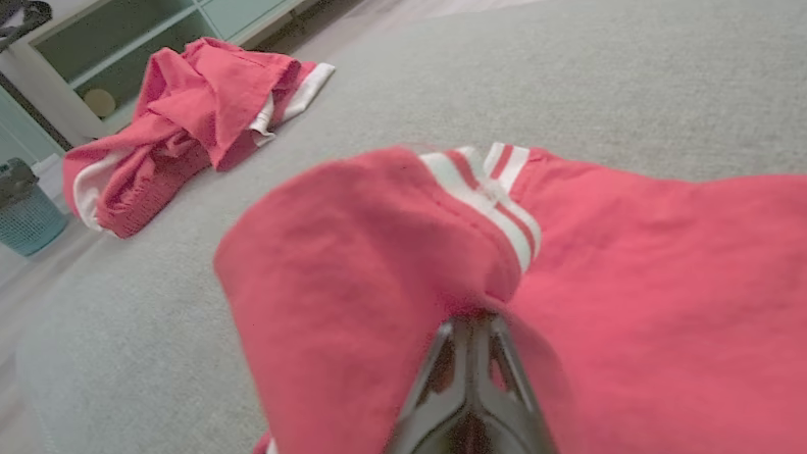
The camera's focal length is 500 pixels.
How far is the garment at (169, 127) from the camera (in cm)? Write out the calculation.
Actual size ≈ 19.5 cm
Edges: (68, 202), (272, 53)
Apparent size = √((272 - 68)² + (202 - 53)²) = 253 px
Distance from the camera = focal length × actual size / apparent size = 500 × 19.5 / 253 = 38.5 cm
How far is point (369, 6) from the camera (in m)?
2.204
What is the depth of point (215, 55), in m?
0.403
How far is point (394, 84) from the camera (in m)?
0.363
